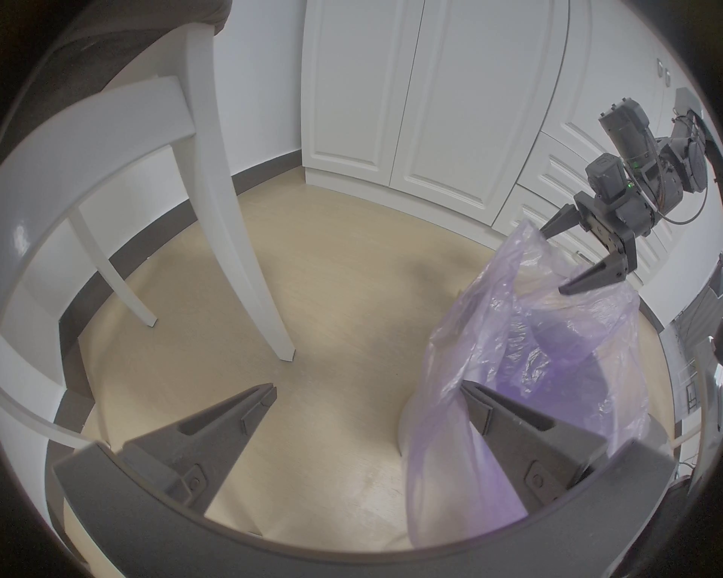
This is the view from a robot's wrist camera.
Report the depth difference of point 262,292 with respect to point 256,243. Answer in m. -0.327
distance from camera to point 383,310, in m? 0.434
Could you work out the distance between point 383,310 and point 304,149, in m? 0.735
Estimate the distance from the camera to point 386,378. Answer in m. 0.339
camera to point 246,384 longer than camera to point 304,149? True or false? False.
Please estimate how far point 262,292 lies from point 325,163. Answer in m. 0.718
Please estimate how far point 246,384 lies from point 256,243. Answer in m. 0.396
